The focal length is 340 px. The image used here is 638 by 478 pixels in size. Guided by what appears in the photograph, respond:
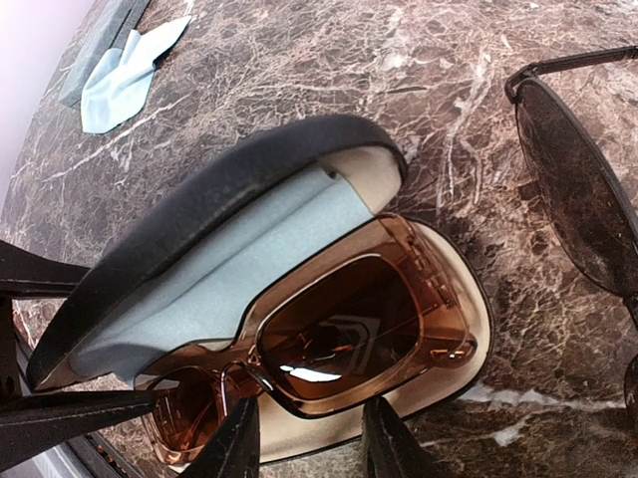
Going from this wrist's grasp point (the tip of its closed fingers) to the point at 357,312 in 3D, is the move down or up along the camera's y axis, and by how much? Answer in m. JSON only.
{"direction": "up", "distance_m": 0.032}

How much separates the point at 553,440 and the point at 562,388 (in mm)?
18

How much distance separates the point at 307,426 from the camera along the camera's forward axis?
97mm

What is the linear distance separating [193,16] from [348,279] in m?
0.272

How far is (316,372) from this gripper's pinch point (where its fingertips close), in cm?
1.3

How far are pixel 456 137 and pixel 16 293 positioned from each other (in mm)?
165

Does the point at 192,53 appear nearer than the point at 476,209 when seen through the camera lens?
No

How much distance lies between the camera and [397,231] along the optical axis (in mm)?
93

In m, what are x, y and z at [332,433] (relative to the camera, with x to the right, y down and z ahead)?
(0.007, 0.061, 0.096)

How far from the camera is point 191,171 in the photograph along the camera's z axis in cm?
18.3

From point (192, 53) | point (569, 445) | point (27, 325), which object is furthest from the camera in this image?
point (27, 325)

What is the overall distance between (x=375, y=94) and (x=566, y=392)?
0.455 feet

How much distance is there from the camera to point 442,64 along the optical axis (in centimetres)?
12.7

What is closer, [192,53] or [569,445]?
[569,445]

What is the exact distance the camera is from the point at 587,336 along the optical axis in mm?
83

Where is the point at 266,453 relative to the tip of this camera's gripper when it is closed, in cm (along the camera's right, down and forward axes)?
(-1.5, 2.3, 0.9)

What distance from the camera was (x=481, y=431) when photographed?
92 millimetres

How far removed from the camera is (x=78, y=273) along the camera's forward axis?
100 millimetres

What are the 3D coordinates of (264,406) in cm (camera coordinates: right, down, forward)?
(-1.4, 5.4, 10.0)

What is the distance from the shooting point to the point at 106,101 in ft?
0.840

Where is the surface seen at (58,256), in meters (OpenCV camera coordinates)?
(-0.233, 0.015, 0.258)

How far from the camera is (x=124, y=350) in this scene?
9.9 cm

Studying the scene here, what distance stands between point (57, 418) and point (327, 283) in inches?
3.86

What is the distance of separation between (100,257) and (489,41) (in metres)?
0.269

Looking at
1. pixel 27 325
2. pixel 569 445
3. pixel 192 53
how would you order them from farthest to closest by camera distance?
pixel 27 325 → pixel 192 53 → pixel 569 445

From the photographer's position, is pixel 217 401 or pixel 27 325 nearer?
pixel 217 401

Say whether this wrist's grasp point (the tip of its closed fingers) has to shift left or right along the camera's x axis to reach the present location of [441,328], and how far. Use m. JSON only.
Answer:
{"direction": "right", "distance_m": 0.035}
